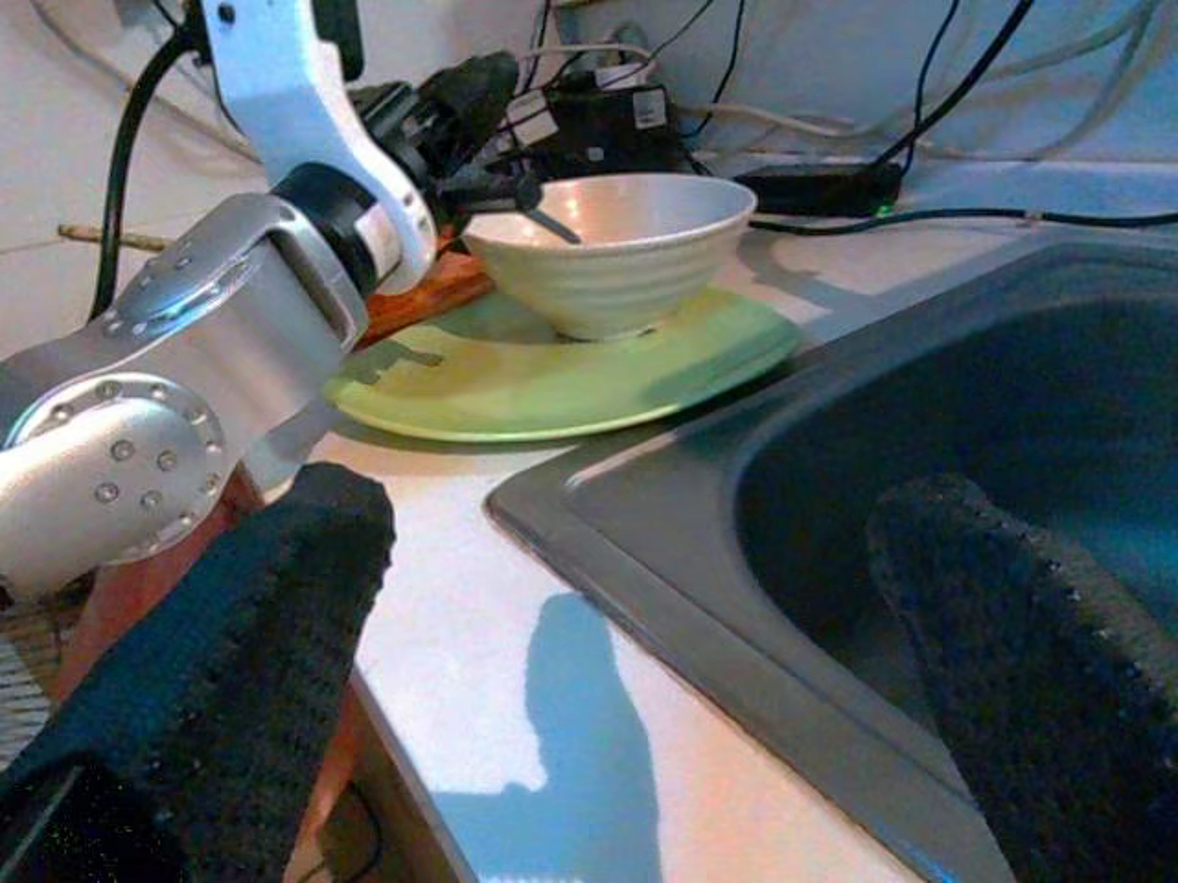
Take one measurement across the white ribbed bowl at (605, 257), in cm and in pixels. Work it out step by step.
Real span ~ 12.7 cm
Opposite edges: (485, 265), (732, 249)
Span in the image = sqrt((732 - 485)**2 + (265 - 249)**2) = 248 px
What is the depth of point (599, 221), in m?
0.457
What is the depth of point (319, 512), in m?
0.085
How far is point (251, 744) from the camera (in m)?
0.064
